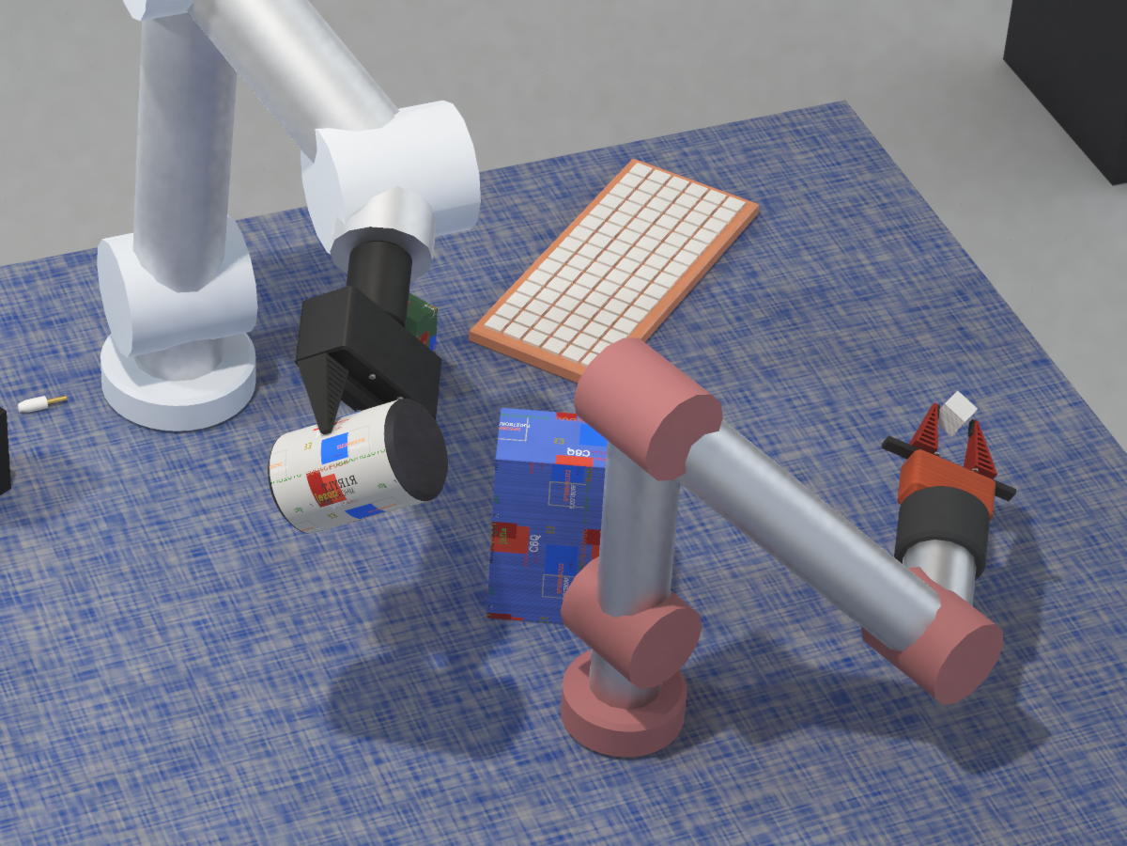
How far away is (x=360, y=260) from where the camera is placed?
8.390ft

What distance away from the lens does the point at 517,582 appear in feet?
8.973

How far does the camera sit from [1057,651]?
276.8 centimetres

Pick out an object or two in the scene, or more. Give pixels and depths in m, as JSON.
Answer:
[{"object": "plug", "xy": [38, 403], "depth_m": 2.918}, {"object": "can", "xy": [358, 466], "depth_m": 2.445}]

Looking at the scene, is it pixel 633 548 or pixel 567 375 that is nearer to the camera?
pixel 633 548

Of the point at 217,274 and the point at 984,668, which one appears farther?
the point at 217,274

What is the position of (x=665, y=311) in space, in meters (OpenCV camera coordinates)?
(0.089, -0.097, 3.055)

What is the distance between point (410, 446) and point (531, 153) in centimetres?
244.3

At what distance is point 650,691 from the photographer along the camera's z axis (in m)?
2.641

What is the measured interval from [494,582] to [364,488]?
31.0cm

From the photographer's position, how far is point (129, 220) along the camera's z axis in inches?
184.85

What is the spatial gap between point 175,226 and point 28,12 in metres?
2.361

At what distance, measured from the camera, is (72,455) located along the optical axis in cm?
288.4

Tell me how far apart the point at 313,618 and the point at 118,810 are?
25.0 centimetres

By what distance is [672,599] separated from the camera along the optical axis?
8.508 feet

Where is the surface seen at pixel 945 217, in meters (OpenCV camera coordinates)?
(0.522, -0.281, 4.801)

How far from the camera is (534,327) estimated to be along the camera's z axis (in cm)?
301.8

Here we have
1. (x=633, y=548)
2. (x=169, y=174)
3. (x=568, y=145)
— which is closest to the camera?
(x=633, y=548)
